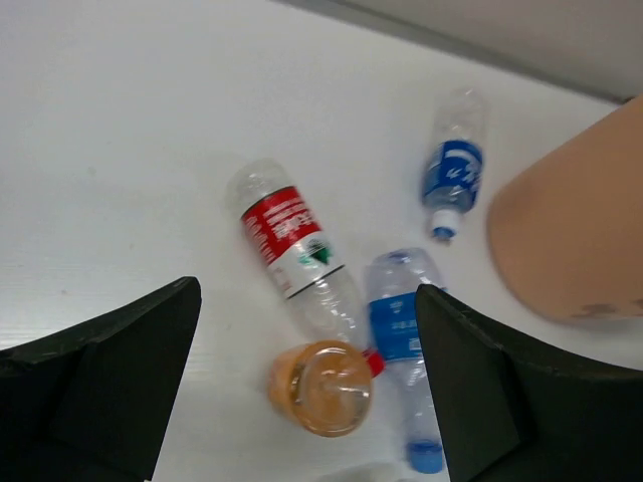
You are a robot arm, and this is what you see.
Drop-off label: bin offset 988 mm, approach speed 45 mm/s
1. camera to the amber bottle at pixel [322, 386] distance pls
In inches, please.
Approximately 10.2 inches.
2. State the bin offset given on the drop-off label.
The bin offset is 988 mm.
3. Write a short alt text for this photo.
Several small plastic bottles with coloured labels lie on a white surface between the dark jaws of a gripper.
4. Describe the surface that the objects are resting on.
The objects are lying on a plain, smooth white surface.
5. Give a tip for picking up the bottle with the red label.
Grip it gently across its middle, as it looks like thin plastic that could be squashed or roll away.
